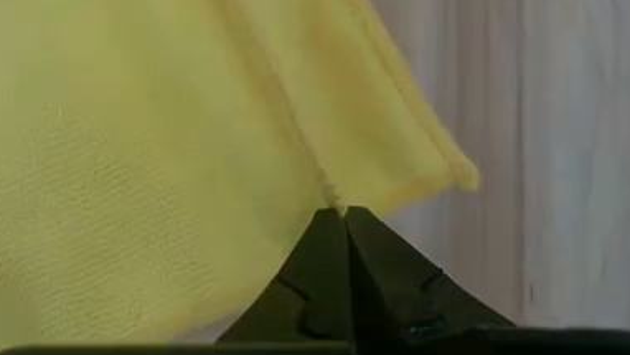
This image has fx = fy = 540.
Question: Does the spot at (81, 78) sit beyond the 30 cm mark from the camera?
Answer: no

Question: Compare the spot at (426, 18) with the spot at (177, 131): which one is closer to the camera?
Answer: spot at (177, 131)

Question: the spot at (584, 75) or the spot at (78, 213) nearer to camera
Answer: spot at (78, 213)

Question: Looking at this photo, what's the depth of the spot at (4, 182)? Give it in centimetres.
Answer: 13

